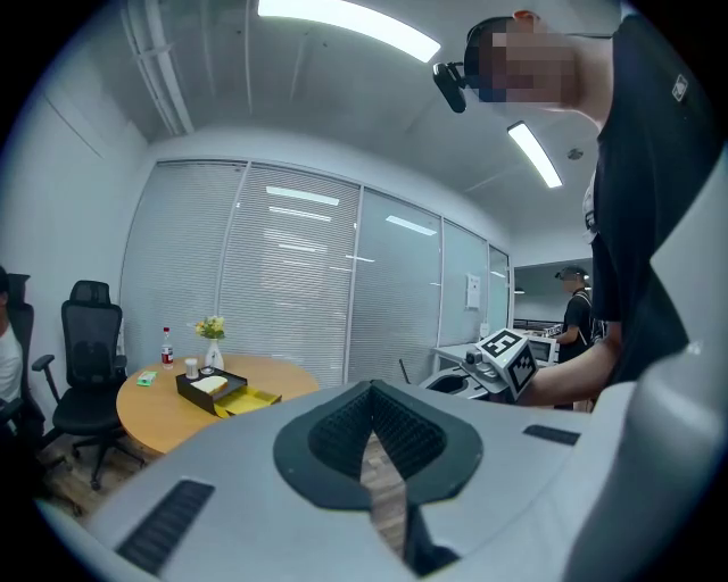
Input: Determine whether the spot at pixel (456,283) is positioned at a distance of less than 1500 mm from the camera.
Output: No.
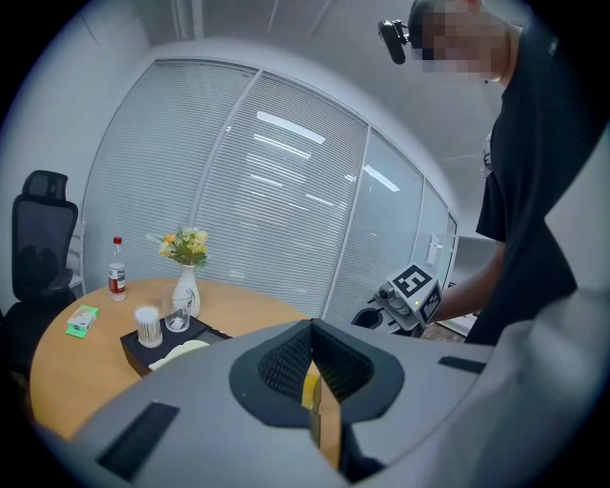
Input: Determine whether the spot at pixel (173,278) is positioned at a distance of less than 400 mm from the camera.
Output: No.
